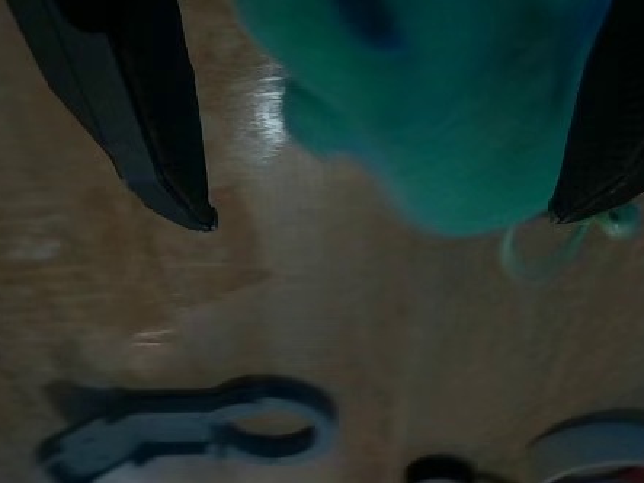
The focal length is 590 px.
> What is the direct line distance between the point at [496, 387] and the point at [624, 26], in mm?
approx. 279 mm
> Can you tell how far the point at [250, 352] is from the camera, in mm?
approx. 305 mm
> In this picture, how far from the camera is the point at [554, 349], in mm?
approx. 305 mm
> Find the distance between the point at [496, 387] and the camera. Answer in mm.
approx. 332 mm
> distance from camera to the point at [112, 242], in mm?
approx. 250 mm
> What depth does the camera see the point at [92, 236] at, in mm?
approx. 248 mm
> If you measured straight from the point at [112, 242] to the point at [554, 349] with a ruler, what would you get, in mm?
approx. 225 mm
> Distance from camera to the point at [67, 198] minus distance to the point at [624, 26]: what is it, in mm?
approx. 150 mm
